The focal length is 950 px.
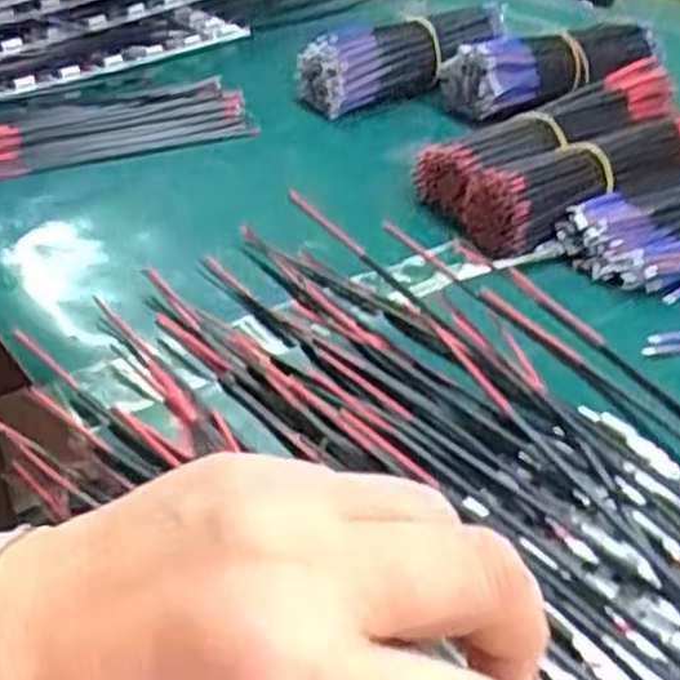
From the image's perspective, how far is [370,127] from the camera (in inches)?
24.92

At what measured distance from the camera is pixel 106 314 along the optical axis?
0.43 m

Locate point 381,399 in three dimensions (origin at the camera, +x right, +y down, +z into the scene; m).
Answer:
(0.015, 0.024, 0.389)

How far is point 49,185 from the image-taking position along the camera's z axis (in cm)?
53.4

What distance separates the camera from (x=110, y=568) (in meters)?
0.20

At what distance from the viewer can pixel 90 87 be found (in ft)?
2.10

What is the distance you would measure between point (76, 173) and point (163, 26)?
0.687 feet

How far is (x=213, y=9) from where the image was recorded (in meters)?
0.76

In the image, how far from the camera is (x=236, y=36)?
2.410 ft

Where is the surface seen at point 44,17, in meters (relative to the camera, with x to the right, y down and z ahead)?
(-0.205, -0.222, 0.645)

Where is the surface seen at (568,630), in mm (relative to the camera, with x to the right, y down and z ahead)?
(71, 92, 307)

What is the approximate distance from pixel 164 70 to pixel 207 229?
0.25 m

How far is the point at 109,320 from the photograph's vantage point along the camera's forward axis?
43.1 centimetres

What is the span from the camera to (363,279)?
472 millimetres

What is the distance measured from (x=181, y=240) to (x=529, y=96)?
0.895 ft
